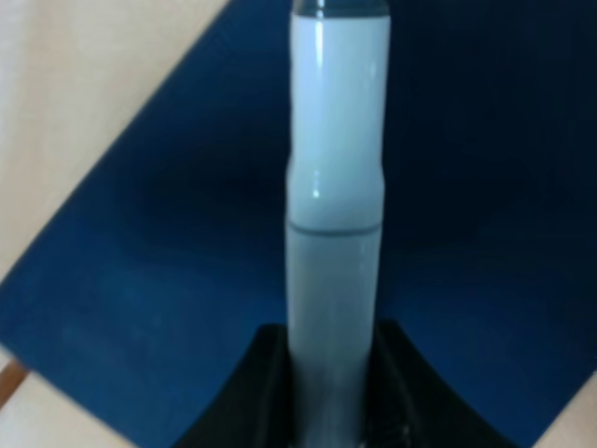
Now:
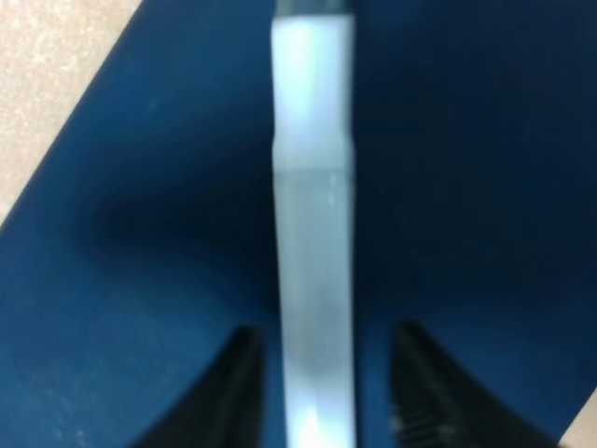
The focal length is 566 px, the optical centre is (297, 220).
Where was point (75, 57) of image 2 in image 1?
out of view
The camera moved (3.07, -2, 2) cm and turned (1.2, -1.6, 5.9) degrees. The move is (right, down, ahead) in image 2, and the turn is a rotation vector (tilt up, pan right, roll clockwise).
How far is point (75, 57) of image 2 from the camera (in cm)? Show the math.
In image 1: out of view, so can't triangulate
Depth ≈ 14.9 cm
